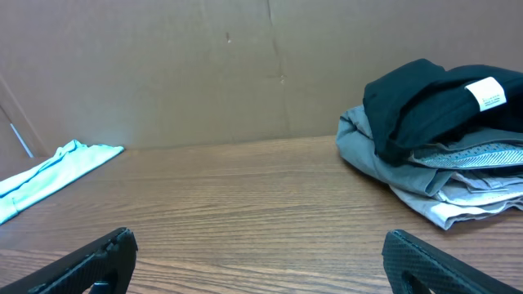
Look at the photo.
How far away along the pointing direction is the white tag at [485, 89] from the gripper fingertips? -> 21.4cm
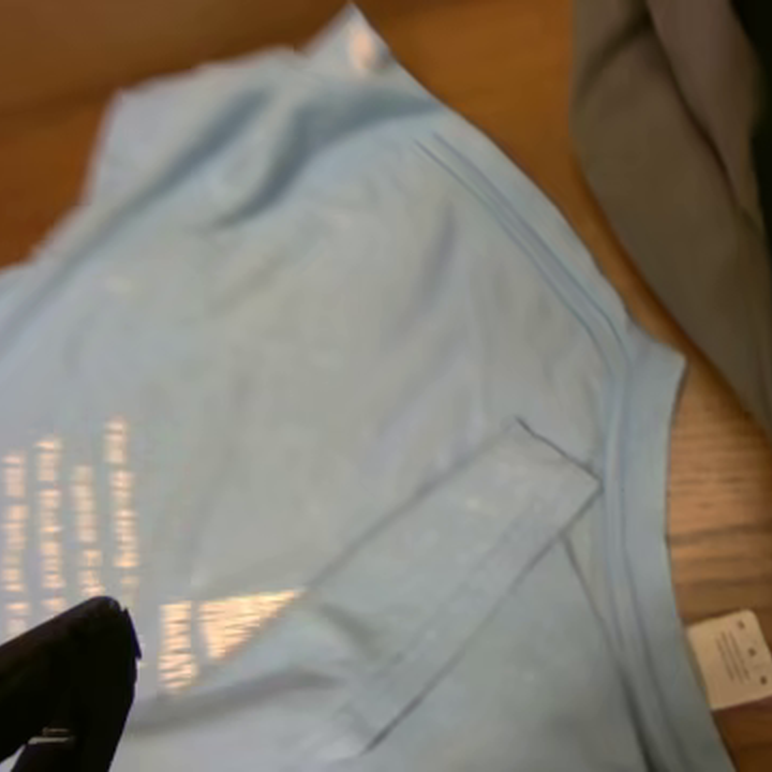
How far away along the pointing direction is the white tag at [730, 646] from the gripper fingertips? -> 10.0cm
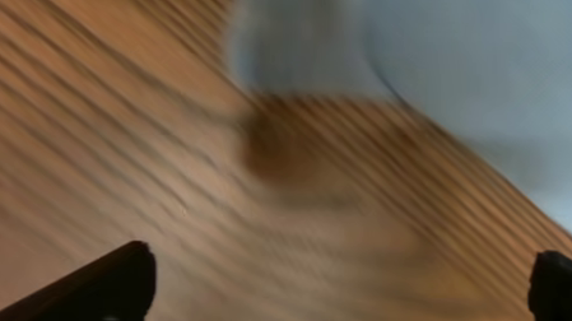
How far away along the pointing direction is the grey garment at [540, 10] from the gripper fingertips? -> 4.5cm
